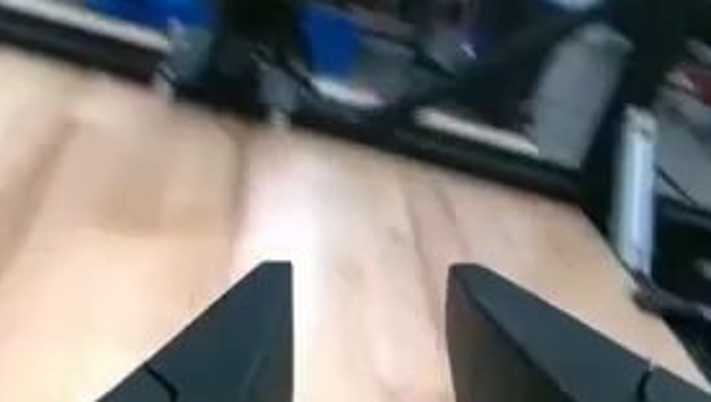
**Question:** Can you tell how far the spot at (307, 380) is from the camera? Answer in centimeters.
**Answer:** Looks like 42.3 centimeters.

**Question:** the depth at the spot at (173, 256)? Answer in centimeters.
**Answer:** The camera is 48.6 centimeters from the spot at (173, 256).

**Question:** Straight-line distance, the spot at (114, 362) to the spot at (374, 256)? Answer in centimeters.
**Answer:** My estimate is 22.9 centimeters.

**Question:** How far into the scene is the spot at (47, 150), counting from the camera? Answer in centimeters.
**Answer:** It's roughly 55.1 centimeters from the lens.

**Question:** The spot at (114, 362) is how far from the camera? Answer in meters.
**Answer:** Somewhere near 0.384 meters.

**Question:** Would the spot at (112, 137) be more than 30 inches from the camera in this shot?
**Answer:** No.

